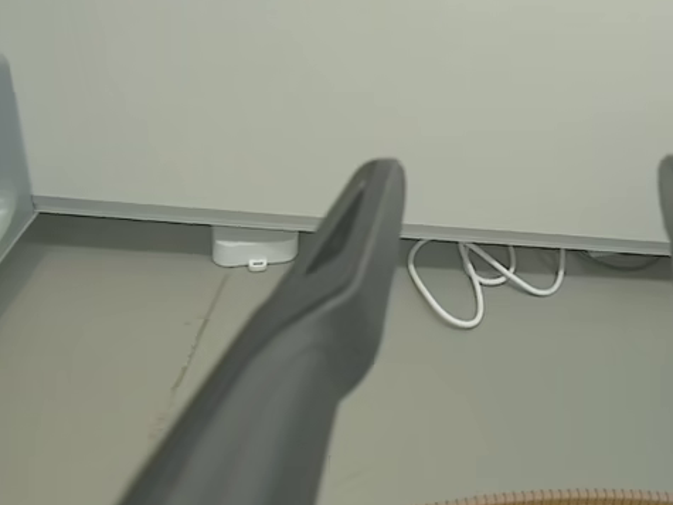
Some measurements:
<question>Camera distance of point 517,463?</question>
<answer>About 67.8 centimeters</answer>
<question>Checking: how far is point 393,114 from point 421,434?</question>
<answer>About 31.6 centimeters</answer>
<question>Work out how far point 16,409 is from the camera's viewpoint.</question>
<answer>About 73.3 centimeters</answer>
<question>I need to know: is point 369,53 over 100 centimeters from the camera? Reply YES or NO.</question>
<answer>NO</answer>
